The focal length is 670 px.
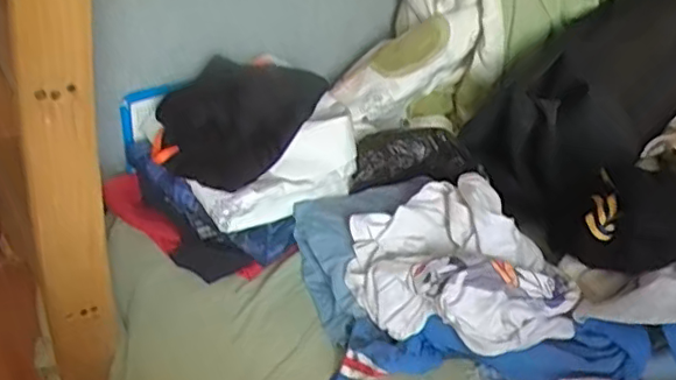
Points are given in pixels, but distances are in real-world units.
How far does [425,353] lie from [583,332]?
0.166 metres

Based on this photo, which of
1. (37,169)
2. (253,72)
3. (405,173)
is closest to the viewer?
(37,169)

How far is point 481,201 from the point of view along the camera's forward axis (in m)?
0.755

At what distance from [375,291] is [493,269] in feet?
0.424

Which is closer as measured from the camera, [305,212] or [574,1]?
[305,212]

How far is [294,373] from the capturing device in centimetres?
73.7

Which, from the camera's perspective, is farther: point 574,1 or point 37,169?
point 574,1

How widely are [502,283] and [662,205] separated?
0.205 m

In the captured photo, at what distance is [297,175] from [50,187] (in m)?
0.295

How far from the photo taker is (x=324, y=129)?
86.8 cm

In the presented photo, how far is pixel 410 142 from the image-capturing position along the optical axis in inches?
35.09

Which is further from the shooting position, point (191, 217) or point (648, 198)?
point (191, 217)

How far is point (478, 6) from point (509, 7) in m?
0.044

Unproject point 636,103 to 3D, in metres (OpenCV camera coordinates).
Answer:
(0.445, -0.129, 0.998)

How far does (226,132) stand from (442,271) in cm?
32.5

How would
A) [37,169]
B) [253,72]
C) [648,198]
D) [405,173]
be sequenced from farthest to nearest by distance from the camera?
1. [405,173]
2. [253,72]
3. [648,198]
4. [37,169]

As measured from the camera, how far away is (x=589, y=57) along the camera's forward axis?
3.038 feet

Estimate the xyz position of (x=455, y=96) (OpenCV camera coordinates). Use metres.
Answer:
(0.180, -0.144, 1.033)

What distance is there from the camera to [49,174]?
654mm

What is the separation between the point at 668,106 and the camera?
3.367ft

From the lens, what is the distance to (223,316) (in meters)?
0.790

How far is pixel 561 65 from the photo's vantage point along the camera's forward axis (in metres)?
0.892

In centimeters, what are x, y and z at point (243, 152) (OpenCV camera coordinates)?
(-12.4, -4.9, 87.4)
